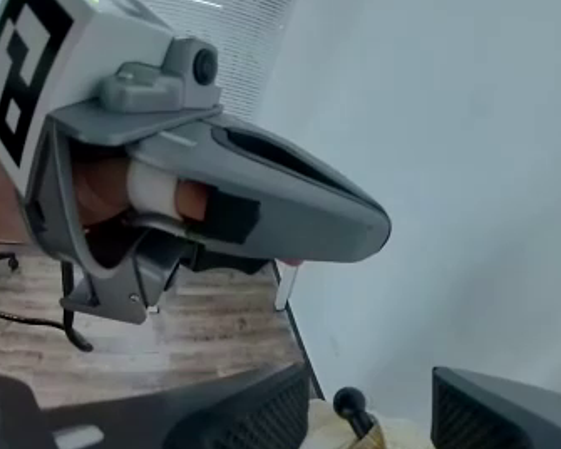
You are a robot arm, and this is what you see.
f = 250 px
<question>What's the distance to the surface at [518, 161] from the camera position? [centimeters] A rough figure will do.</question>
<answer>34 cm.</answer>
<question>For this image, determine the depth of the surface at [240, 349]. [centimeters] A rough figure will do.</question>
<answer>130 cm.</answer>
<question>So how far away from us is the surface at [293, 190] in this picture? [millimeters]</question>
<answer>91 mm.</answer>
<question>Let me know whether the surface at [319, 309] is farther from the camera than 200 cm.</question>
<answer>No.</answer>
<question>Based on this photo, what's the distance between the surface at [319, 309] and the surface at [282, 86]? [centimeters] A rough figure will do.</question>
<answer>120 cm.</answer>
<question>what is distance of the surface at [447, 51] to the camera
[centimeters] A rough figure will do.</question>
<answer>52 cm.</answer>
